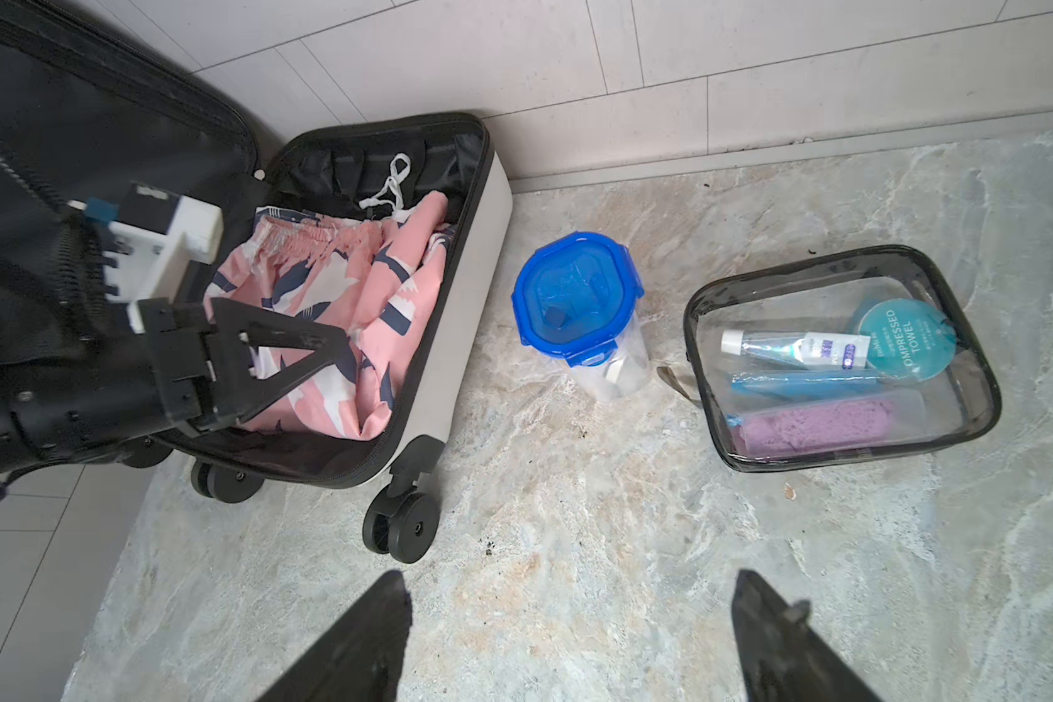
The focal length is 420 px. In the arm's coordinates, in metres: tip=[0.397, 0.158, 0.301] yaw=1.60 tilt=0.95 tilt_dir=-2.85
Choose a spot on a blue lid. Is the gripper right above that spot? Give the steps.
Blue lid: at (576, 294)
Where the gripper would land: (674, 571)
Gap right in the image: about -0.034 m
Gap up in the image: about 0.163 m
Image right, in the arm's axes = (cos(yaw), sin(yaw)) = (cos(1.60), sin(1.60)) = (-0.029, 1.000)
Image up, in the arm's axes = (-sin(yaw), cos(yaw)) = (-1.000, -0.029)
Move = gap right * image right + gap up * image up = -0.034 * (-0.029, 1.000) + 0.163 * (-1.000, -0.029) = (-0.162, -0.039) m
Goal = tip + move = (0.397, 0.158) + (-0.162, -0.039) = (0.235, 0.119) m
Length of the move = sqrt((-0.162)^2 + (-0.039)^2) = 0.167 m
Lined up (within 0.02 m)? 0.167 >= 0.02, so no
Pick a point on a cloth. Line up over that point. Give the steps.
Cloth: at (353, 275)
Where the gripper would land: (674, 571)
Gap right in the image: about -0.290 m
Gap up in the image: about 0.266 m
Image right, in the arm's axes = (cos(yaw), sin(yaw)) = (cos(1.60), sin(1.60)) = (-0.029, 1.000)
Image up, in the arm's axes = (-sin(yaw), cos(yaw)) = (-1.000, -0.029)
Move = gap right * image right + gap up * image up = -0.290 * (-0.029, 1.000) + 0.266 * (-1.000, -0.029) = (-0.258, -0.298) m
Goal = tip + move = (0.397, 0.158) + (-0.258, -0.298) = (0.139, -0.140) m
Length of the move = sqrt((-0.258)^2 + (-0.298)^2) = 0.394 m
Lined up before the move (within 0.02 m)? 0.394 >= 0.02, so no
